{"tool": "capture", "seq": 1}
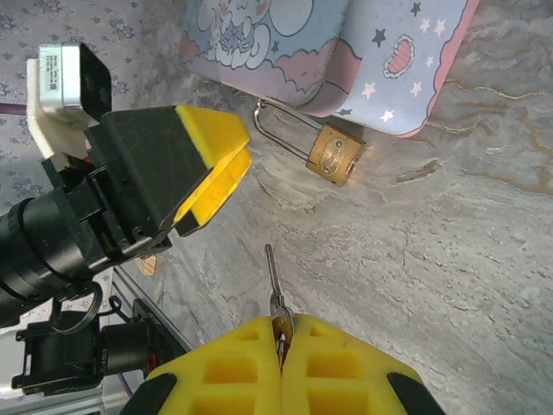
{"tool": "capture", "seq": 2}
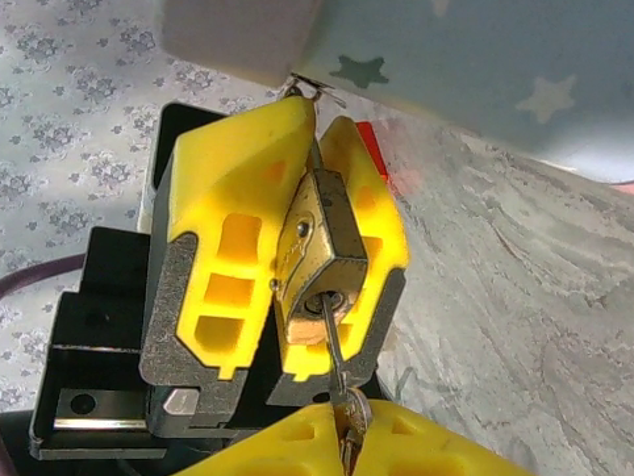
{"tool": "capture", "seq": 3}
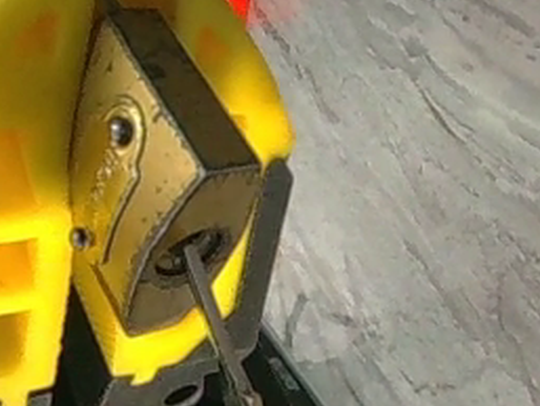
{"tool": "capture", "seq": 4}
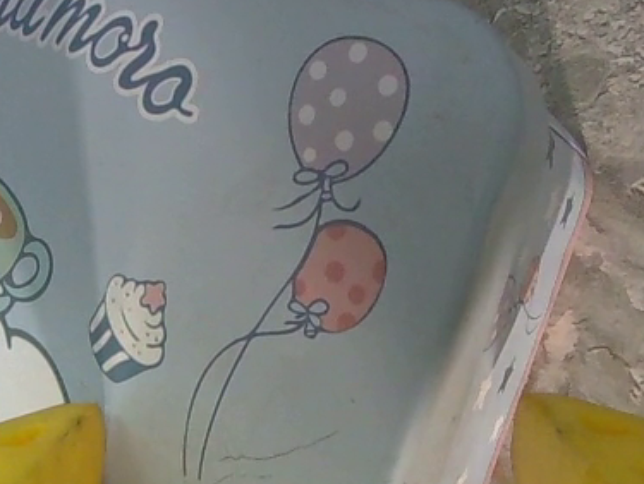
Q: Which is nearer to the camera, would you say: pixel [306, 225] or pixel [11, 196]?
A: Pixel [306, 225].
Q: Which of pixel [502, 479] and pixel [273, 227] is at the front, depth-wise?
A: Pixel [273, 227].
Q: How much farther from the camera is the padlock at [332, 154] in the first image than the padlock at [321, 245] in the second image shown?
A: 9.7 cm.
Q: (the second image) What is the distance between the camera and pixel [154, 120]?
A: 72.1 cm.
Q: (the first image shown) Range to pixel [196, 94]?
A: 41.3 cm.
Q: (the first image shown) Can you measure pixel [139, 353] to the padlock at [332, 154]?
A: 38.3 cm.
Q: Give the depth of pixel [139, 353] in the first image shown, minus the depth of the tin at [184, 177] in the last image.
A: 34.0 cm.
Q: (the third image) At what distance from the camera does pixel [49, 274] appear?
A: 10.3 cm.
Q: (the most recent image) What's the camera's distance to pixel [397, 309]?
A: 7.7 cm.
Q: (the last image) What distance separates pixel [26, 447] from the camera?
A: 7.9 cm.
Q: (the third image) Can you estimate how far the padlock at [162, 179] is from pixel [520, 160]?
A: 13.0 cm.
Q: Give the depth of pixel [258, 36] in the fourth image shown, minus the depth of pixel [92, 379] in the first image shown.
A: -30.3 cm.
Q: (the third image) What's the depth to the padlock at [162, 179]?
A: 8.4 cm.
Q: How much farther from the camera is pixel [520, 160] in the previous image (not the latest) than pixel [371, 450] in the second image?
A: 12.0 cm.
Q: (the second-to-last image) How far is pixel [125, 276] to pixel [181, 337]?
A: 3.0 cm.
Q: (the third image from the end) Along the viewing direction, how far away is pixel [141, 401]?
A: 14.5 cm.
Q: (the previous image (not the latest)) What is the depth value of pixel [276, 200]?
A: 12.0 cm.
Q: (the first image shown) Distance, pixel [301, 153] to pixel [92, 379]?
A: 36.4 cm.
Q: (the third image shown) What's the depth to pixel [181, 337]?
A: 11.8 cm.
